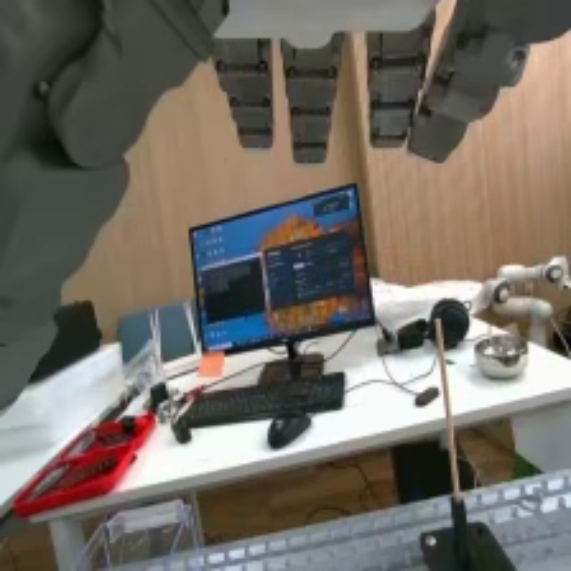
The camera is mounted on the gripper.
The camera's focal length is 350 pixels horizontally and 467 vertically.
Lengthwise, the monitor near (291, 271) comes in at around 51.8 centimeters.
